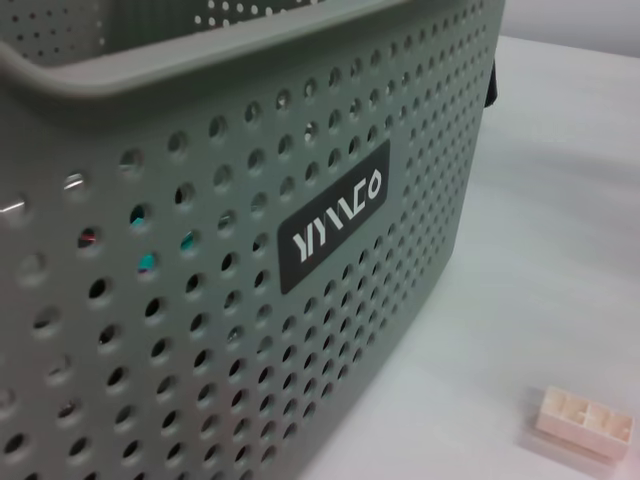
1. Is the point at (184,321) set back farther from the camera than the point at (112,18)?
no
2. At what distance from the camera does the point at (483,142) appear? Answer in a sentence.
The point at (483,142) has a depth from the camera of 485 millimetres.
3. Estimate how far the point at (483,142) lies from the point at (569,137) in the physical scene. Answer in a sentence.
Measured in 3D, the distance from the point at (569,137) to the point at (483,142) is 75 millimetres.
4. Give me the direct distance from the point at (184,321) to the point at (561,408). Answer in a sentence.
A string stretched from the point at (184,321) to the point at (561,408) would measure 167 millimetres.
